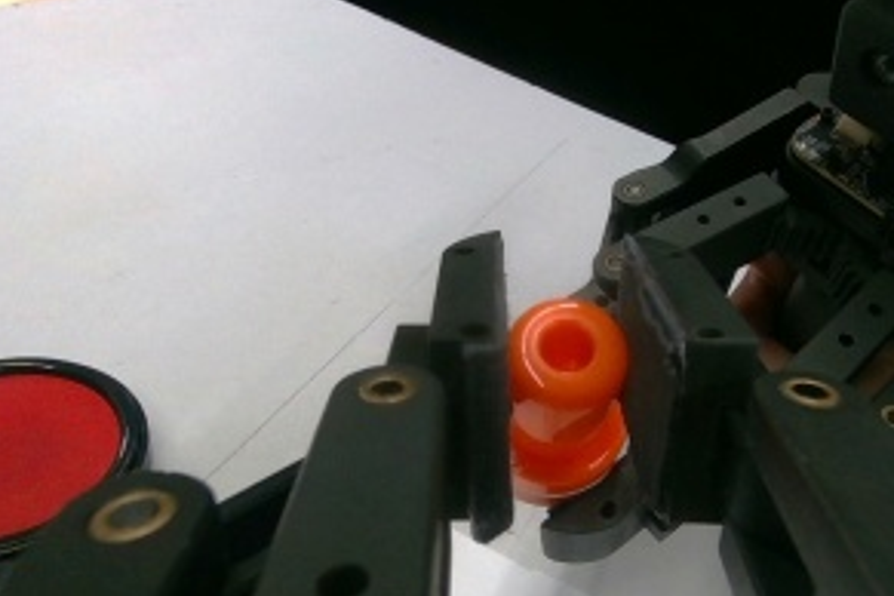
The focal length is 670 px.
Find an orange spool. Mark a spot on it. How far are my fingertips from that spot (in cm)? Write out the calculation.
Where the fingertips would meet: at (545, 327), depth: about 10.8 cm
Orange spool: at (566, 351), depth: about 10.0 cm
Forward = object depth - fingertip depth = 10.0 - 10.8 = -0.8 cm
Right of the fingertips: about 0.3 cm
Down from the fingertips: about 0.4 cm
Distance = sqrt(forward^2 + right^2 + down^2) = sqrt((-0.8)^2 + 0.3^2 + 0.4^2) = 0.9 cm
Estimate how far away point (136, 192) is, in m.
0.287
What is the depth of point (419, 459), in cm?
6.3
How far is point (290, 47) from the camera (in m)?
0.424
